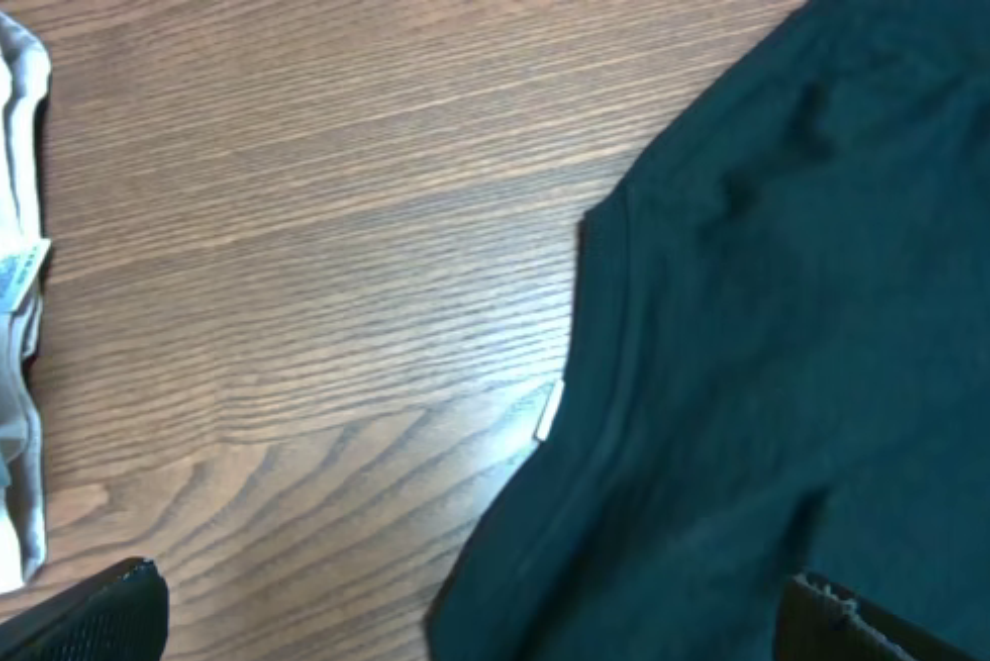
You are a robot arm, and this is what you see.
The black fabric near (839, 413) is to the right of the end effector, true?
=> yes
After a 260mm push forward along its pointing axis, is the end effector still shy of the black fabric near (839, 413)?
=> no
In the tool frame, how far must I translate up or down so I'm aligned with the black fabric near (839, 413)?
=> down by 61mm
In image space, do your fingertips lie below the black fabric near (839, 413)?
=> yes
